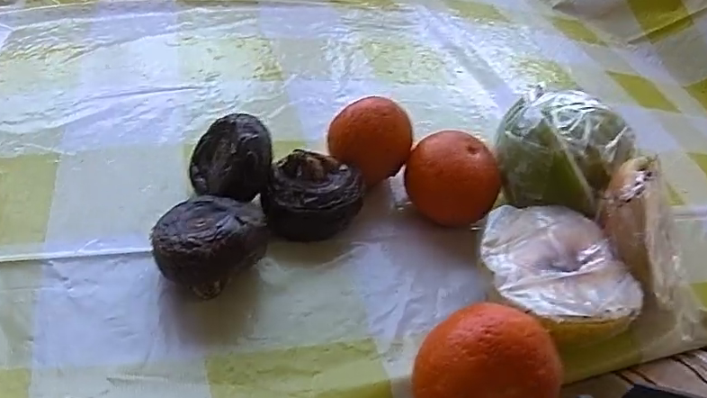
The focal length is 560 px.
[request] The smaller orange @ (369, 135) — how wide is it in reality?
[reply] The width across the smaller orange @ (369, 135) works out to 3.3 centimetres.
[request] Report the depth value at the large round orange @ (489, 366).
[reply] The scene depth at the large round orange @ (489, 366) is 14.6 centimetres.
[request] Find the depth of the smaller orange @ (369, 135).
[reply] The camera is separated from the smaller orange @ (369, 135) by 22.0 centimetres.
